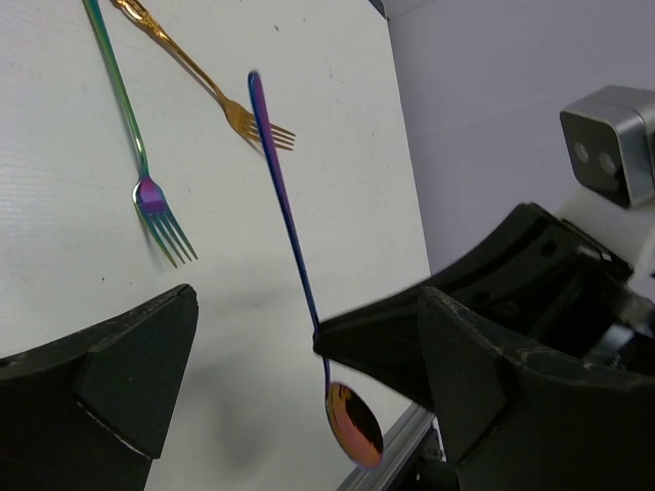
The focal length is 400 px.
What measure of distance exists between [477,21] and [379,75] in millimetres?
237

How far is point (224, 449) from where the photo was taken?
287 mm

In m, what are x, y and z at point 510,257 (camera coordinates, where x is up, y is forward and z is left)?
(-0.004, 0.182, -0.087)

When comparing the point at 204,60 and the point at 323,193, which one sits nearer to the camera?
the point at 204,60

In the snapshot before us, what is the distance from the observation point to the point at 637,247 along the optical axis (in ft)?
0.517

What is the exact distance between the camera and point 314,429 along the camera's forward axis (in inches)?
15.00

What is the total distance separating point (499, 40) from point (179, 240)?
71.4 centimetres

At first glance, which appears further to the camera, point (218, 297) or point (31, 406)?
point (218, 297)

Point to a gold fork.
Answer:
(246, 118)

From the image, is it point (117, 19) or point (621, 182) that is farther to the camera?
point (117, 19)

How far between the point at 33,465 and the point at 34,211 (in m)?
0.177

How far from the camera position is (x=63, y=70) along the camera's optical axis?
22.9 centimetres

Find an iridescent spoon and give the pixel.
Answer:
(293,225)

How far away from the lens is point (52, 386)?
7.1cm

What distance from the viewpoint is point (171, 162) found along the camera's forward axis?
28.4 centimetres

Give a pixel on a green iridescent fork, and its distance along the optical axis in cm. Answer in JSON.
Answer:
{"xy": [153, 205], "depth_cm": 26.4}

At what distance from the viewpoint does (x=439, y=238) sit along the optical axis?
788 millimetres

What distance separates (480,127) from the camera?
742mm

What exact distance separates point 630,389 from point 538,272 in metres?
0.127

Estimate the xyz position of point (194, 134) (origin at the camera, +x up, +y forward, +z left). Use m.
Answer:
(0.088, 0.307, 0.096)
